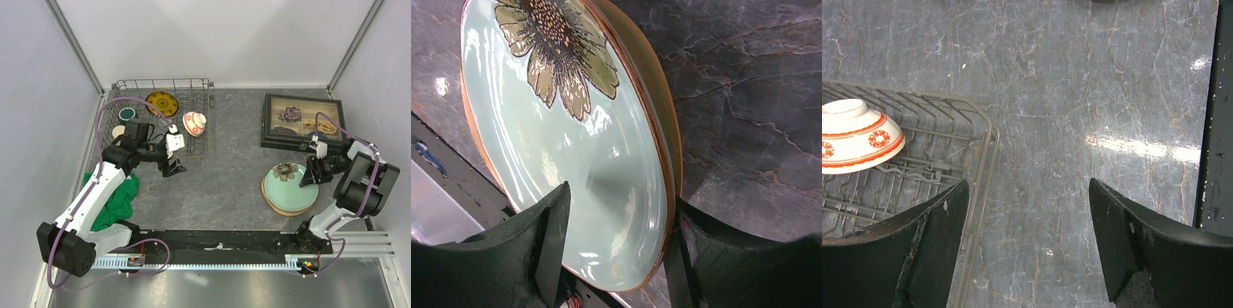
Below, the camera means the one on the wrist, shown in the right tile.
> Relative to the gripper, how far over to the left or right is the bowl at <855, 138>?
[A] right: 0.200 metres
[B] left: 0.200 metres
B
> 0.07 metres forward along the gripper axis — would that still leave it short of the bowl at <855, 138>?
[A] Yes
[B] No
A
